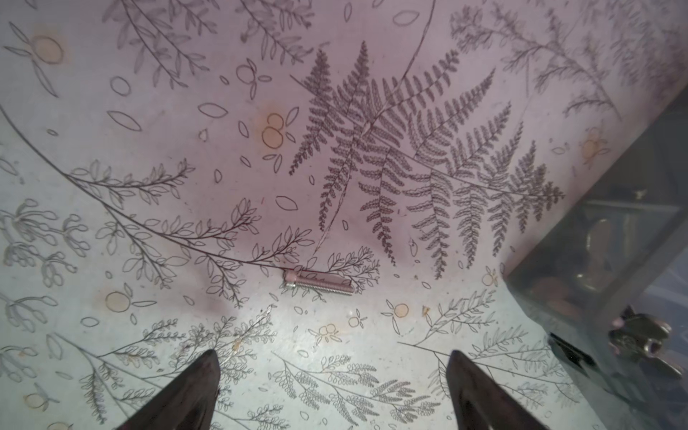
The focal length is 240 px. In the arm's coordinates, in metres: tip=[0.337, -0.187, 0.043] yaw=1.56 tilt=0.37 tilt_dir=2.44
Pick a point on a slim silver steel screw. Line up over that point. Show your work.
Slim silver steel screw: at (295, 281)
Going straight down, the gripper lands at: (322, 315)
Error right in the picture ~ -0.014 m
Error up in the picture ~ 0.022 m
Picture right, in the arm's axes = (cos(yaw), sin(yaw)) = (cos(1.56), sin(1.56)) = (0.011, 1.000)
Picture up, in the arm's axes = (-sin(yaw), cos(yaw)) = (-1.000, 0.011)
Move = error right * picture right + error up * picture up = -0.014 * (0.011, 1.000) + 0.022 * (-1.000, 0.011) = (-0.022, -0.014) m
Goal = tip + move = (0.337, -0.187) + (-0.022, -0.014) = (0.315, -0.201) m
Distance to move = sqrt((-0.022)**2 + (-0.014)**2) = 0.026 m
Lined up before moving (within 0.02 m)? 0.026 >= 0.02, so no
